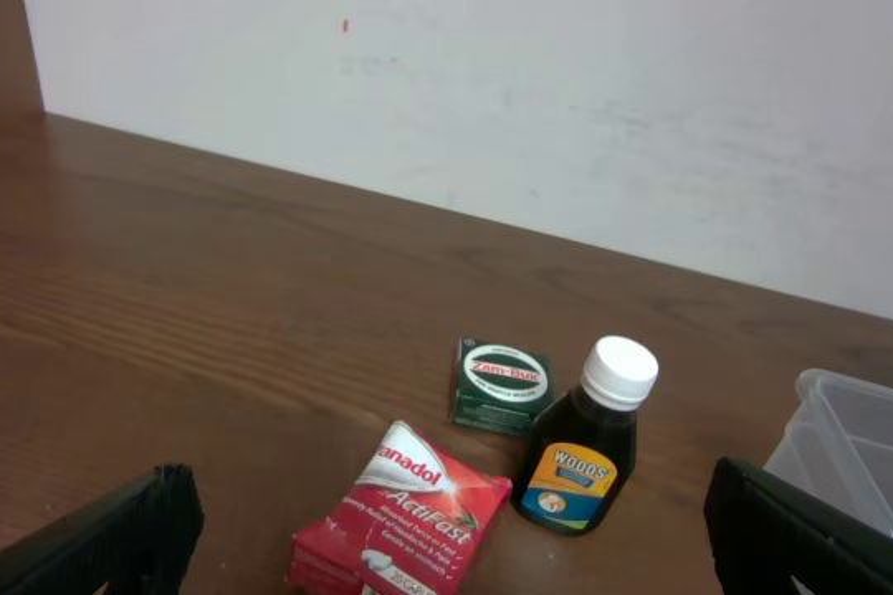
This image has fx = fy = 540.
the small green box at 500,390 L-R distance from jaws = right: 0.038 m
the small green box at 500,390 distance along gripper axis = 0.205 m
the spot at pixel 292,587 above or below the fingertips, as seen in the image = below
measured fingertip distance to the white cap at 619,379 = 0.156 m
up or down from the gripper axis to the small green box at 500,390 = down
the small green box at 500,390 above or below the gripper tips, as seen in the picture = above
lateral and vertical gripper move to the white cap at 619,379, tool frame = right: 0.077 m, then down: 0.060 m
